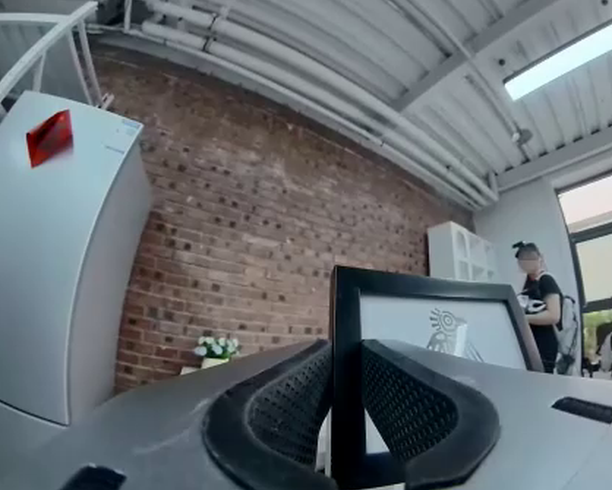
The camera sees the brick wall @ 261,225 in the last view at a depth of 4.2 feet.
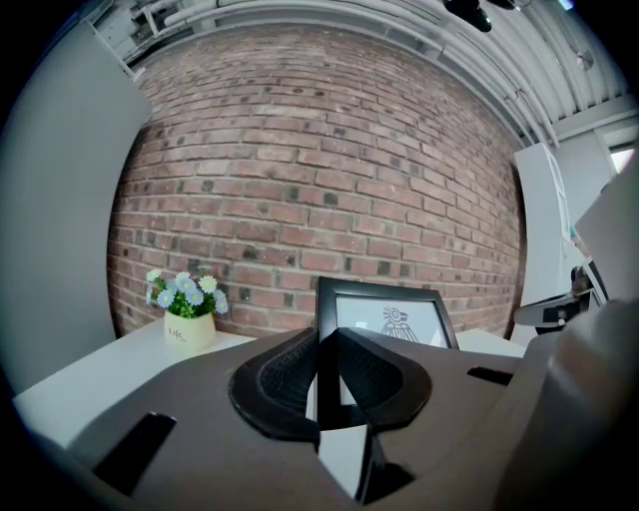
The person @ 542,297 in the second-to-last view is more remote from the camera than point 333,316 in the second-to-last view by 2.6 feet.
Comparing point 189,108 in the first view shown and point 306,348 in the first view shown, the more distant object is point 189,108 in the first view shown.
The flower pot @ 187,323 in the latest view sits 0.8 feet from the camera.
